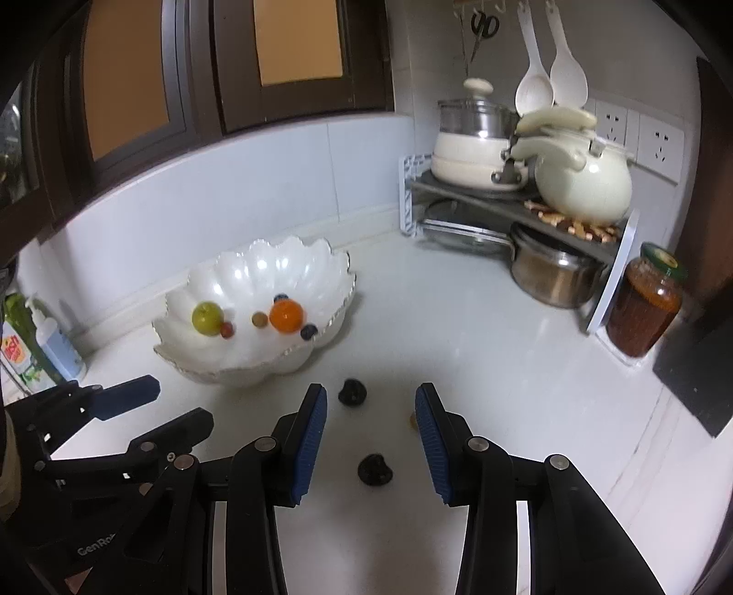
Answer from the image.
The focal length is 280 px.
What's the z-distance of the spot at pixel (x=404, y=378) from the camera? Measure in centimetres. 29.7
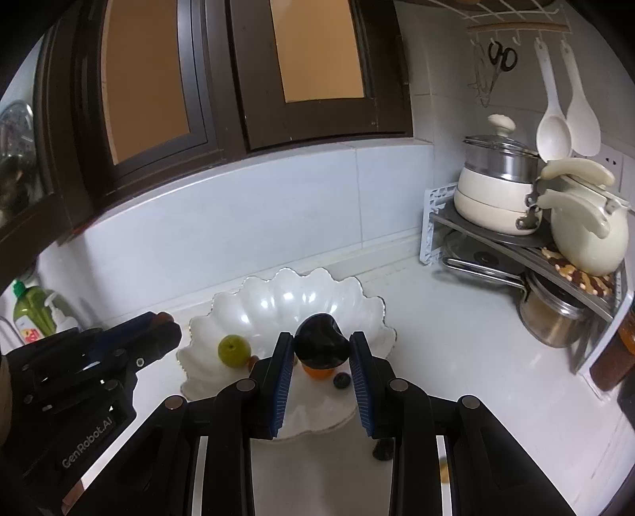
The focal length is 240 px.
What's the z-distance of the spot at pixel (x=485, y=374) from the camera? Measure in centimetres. 25.9
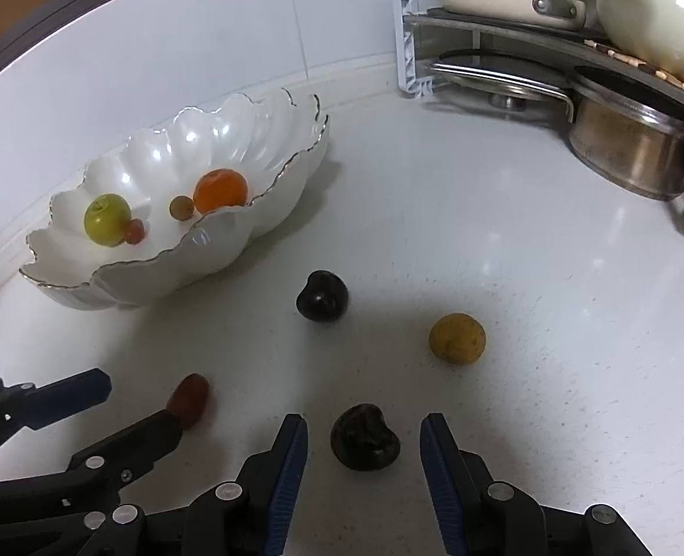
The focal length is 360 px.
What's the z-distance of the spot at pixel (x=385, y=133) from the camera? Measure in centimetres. 37.5
